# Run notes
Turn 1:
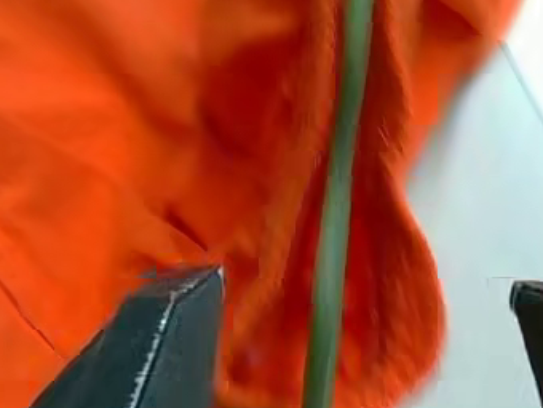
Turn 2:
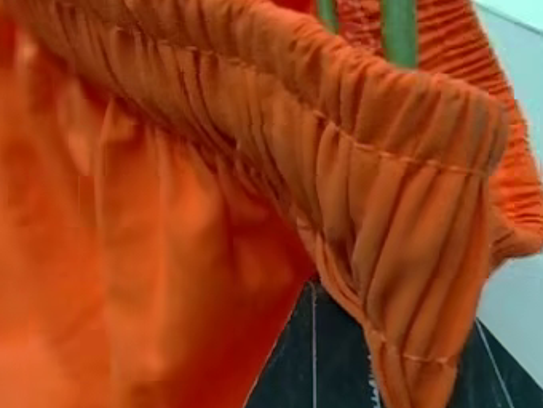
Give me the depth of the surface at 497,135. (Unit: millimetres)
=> 59
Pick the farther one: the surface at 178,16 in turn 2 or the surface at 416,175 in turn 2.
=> surface at 178,16 in turn 2
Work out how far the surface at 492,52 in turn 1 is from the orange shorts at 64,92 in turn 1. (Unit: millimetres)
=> 245
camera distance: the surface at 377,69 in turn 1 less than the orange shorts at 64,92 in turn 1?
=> yes
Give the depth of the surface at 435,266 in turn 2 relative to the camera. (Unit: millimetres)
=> 62
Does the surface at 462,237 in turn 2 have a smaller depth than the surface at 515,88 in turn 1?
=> yes
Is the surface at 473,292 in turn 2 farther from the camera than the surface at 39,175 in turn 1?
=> no
